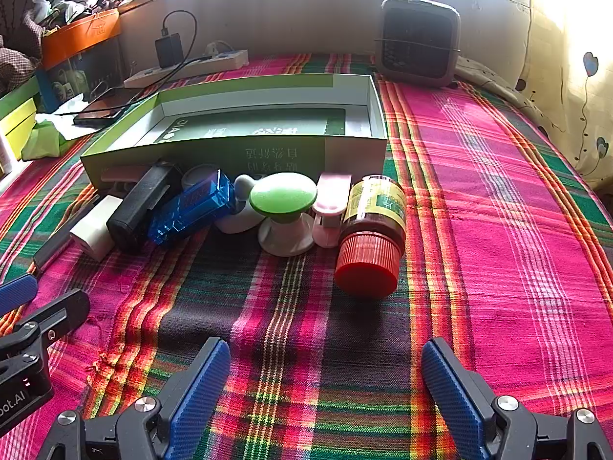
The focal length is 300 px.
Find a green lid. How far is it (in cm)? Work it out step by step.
Location: (277, 195)
Endpoints: (249, 196), (316, 196)
Apparent span = 316 - 249 = 67 px
True span ≈ 3.2 cm
Distance = focal length × true span / apparent span = 300 × 3.2 / 67 = 14.3 cm
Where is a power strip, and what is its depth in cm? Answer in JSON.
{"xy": [228, 61], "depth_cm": 41.9}
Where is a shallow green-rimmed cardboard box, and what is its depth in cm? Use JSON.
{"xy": [312, 124], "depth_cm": 25.0}
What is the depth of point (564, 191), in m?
0.20
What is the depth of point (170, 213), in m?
0.15
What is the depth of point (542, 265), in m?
0.15
